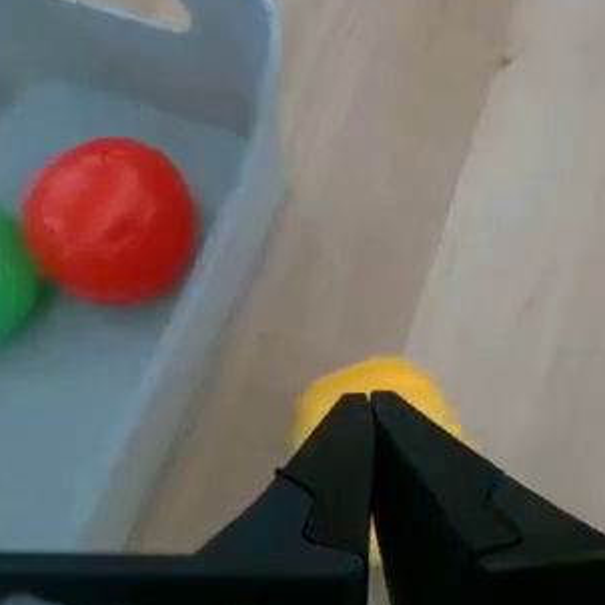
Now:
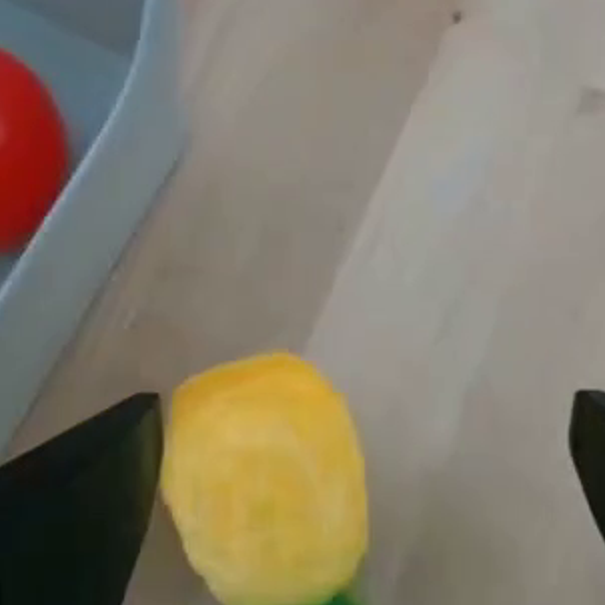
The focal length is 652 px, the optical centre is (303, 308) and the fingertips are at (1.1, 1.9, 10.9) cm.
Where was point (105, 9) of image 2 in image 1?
[216, 101]
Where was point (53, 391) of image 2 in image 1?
[204, 400]
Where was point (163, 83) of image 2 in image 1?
[273, 151]
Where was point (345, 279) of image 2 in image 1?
[432, 290]
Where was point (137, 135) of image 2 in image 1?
[255, 198]
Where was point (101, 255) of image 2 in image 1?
[232, 291]
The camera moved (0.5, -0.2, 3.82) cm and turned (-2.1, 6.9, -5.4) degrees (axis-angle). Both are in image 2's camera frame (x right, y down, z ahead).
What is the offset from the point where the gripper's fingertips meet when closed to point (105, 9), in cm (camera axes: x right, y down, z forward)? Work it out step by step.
Match in image 1: (216, 101)
Lens distortion: small
Corrected for the turn = (216, 101) rotated by (2.1, -6.9, 5.4) degrees = (155, 58)
Parallax in x = 155 - 105 = 50 px
Pixels from centre = 155 - 303 = -148 px
Depth = (focal length * move right - pixels from centre * move ahead) / parallax = (652 * 0.5 - (-148) * 3.82) / 50 = (326 - (-565.36)) / 50 = 891.36 / 50 = 17.8 cm
Right of the camera = (x - centre x) * depth / focal length = (105 - 303) * 17.8 / 652 = -5.4 cm
Down from the camera = (y - centre y) * depth / focal length = (9 - 308) * 17.8 / 652 = -8.2 cm
From the fingertips = (right, down, depth) - fingertips = (-5.4, -8.2, 17.8) - (1.1, 1.9, 10.9) = (-6.5, -10.1, 6.9) cm
Between the fingers? no
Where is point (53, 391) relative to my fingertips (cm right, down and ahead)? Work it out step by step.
Match in image 1: (204, 400)
Lens distortion: small
Corrected for the turn = (204, 400) rotated by (2.1, -6.9, 5.4) degrees = (115, 364)
Parallax in x = 115 - 53 = 62 px
Pixels from centre = 115 - 303 = -188 px
Depth = (focal length * move right - pixels from centre * move ahead) / parallax = (652 * 0.5 - (-188) * 3.82) / 62 = (326 - (-718.16)) / 62 = 1044.16 / 62 = 16.8 cm
Right of the camera = (x - centre x) * depth / focal length = (53 - 303) * 16.8 / 652 = -6.4 cm
Down from the camera = (y - centre y) * depth / focal length = (391 - 308) * 16.8 / 652 = 2.1 cm
From the fingertips = (right, down, depth) - fingertips = (-6.4, 2.1, 16.8) - (1.1, 1.9, 10.9) = (-7.5, 0.2, 5.9) cm
Between the fingers? no
